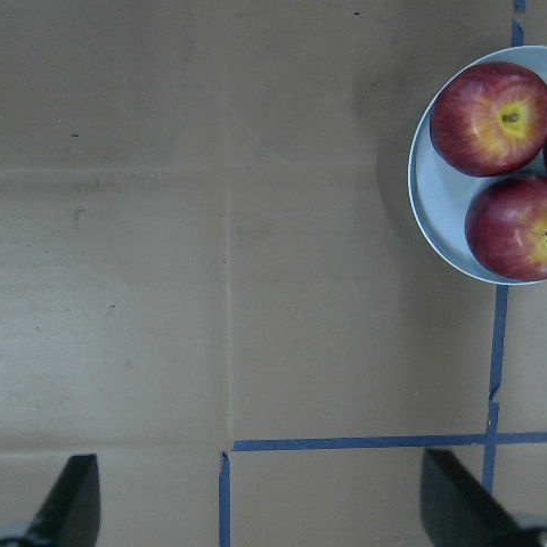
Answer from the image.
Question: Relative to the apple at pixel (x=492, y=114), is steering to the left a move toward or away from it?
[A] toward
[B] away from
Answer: B

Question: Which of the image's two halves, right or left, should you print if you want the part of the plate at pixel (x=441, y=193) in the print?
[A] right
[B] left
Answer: A

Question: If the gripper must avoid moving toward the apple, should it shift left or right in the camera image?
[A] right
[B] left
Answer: B

